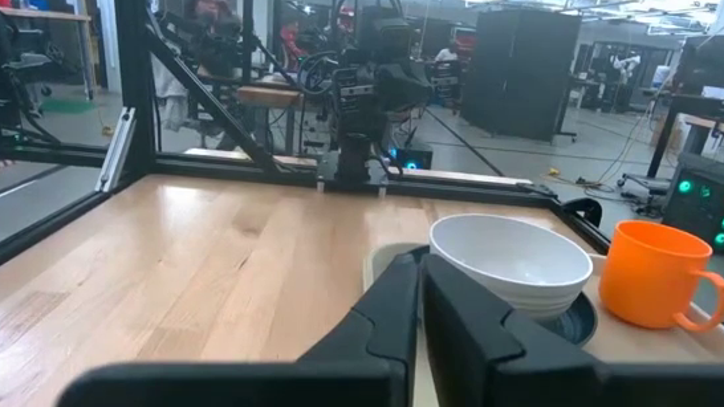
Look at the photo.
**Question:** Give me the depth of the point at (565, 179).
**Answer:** 3512 mm

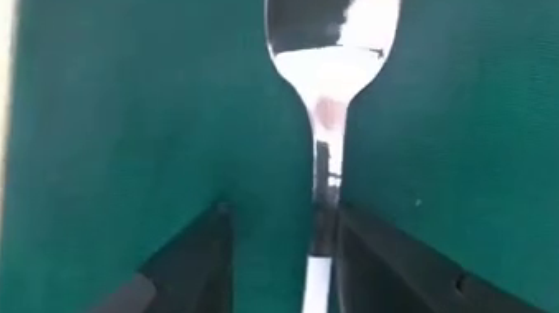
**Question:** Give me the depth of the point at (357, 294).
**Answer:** 93 mm

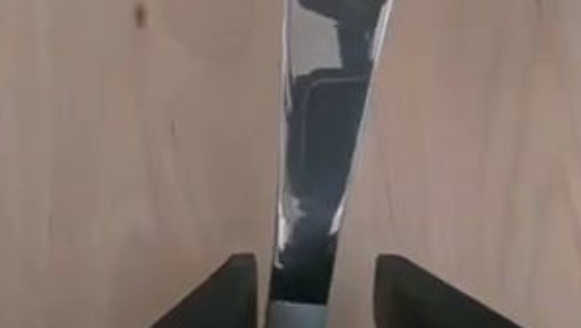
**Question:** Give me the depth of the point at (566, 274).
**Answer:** 118 mm

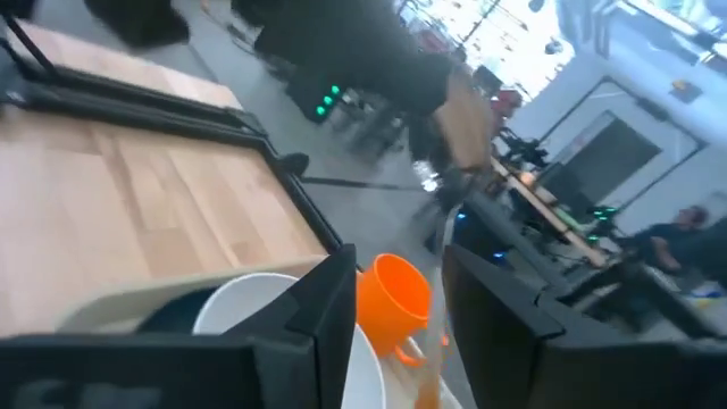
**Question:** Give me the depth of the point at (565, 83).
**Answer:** 3748 mm

